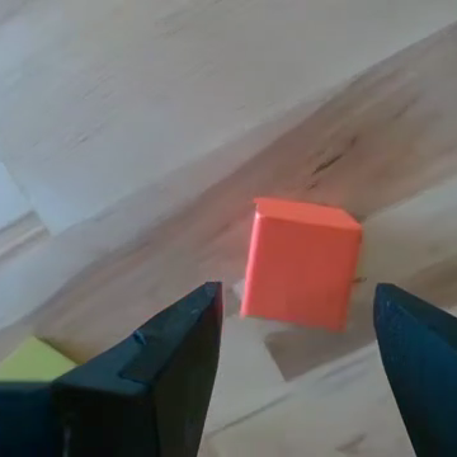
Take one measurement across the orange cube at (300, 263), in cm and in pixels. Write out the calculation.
Actual span ≈ 3.0 cm
Edge pixels: (249, 255), (354, 272)
Apparent span = √((354 − 249)² + (272 − 255)²) = 106 px
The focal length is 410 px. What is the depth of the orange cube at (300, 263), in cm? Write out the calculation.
Distance from the camera = focal length × actual span / apparent span = 410 × 3.0 / 106 = 11.6 cm
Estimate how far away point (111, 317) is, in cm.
14.9
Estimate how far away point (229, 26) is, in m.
0.12
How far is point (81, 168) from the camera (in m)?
0.14
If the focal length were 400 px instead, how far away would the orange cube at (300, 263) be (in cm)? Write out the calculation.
Distance from the camera = focal length × actual span / apparent span = 400 × 3.0 / 106 = 11.3 cm
